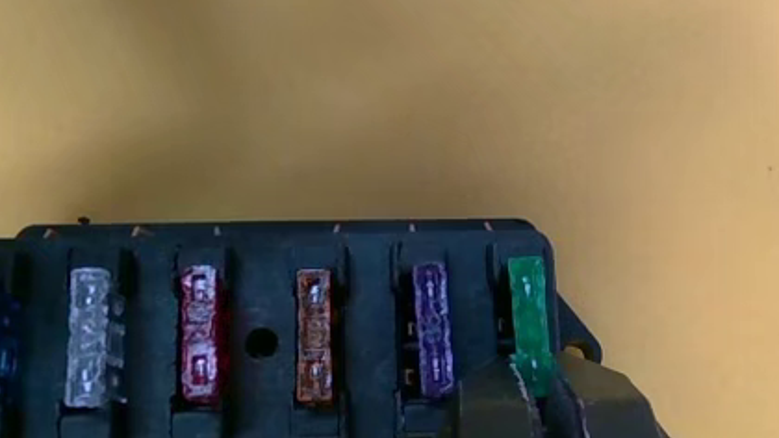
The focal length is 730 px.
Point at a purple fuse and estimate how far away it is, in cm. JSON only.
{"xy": [433, 310], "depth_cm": 10.8}
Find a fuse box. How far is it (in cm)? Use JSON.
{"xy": [210, 370], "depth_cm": 10.4}
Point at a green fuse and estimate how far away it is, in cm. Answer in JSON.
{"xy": [535, 364], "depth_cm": 10.4}
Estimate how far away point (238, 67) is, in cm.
14.5
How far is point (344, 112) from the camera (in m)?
0.144
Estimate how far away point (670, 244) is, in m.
0.142
